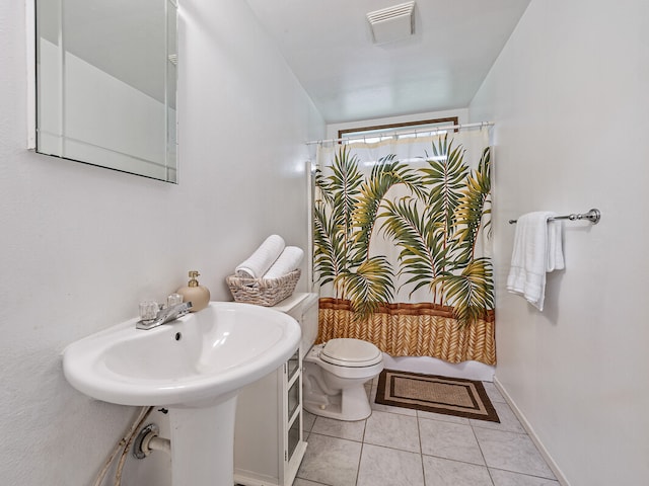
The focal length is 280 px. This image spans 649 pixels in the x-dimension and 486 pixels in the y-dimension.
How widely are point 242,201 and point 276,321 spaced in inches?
29.4

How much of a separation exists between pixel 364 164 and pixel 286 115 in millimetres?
734

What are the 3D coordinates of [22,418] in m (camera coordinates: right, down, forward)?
(-0.61, 0.36, 0.57)

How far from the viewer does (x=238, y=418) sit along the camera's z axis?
3.98 feet

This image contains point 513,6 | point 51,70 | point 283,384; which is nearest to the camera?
point 51,70

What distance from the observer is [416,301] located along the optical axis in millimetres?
2242

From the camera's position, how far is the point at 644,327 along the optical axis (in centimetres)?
85

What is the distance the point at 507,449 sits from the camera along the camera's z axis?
1.49 m

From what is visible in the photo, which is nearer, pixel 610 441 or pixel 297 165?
pixel 610 441

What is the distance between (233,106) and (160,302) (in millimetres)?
952

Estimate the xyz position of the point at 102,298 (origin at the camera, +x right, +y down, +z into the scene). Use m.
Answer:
(-0.58, 0.15, 0.75)

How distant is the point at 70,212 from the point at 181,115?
21.3 inches

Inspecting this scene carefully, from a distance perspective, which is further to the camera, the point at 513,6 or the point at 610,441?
the point at 513,6

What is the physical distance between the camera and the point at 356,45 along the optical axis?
71.1 inches

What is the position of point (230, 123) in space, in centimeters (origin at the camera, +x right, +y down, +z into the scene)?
(-44, -56, 133)

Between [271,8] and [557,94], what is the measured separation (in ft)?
4.90

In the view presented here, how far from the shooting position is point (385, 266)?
229cm

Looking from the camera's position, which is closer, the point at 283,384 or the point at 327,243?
the point at 283,384

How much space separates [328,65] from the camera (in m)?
2.01

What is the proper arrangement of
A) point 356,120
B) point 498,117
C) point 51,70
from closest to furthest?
point 51,70 → point 498,117 → point 356,120

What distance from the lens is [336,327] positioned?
2.40 meters

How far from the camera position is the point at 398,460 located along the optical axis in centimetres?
142

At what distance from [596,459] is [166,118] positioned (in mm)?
1964
